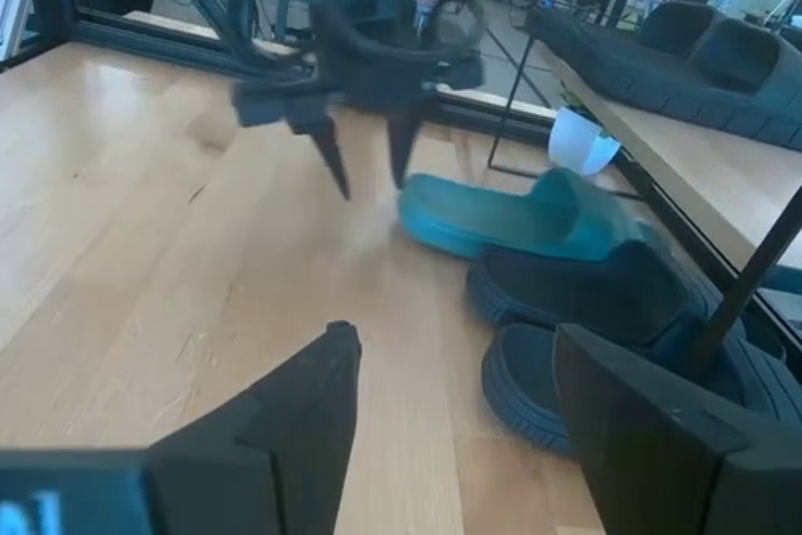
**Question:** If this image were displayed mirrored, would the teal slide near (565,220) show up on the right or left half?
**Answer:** Left.

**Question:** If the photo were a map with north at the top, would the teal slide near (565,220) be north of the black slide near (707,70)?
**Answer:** No.

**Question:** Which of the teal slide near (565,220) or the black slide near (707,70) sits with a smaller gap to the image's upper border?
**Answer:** The black slide.

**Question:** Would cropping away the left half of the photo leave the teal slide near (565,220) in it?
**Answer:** Yes.

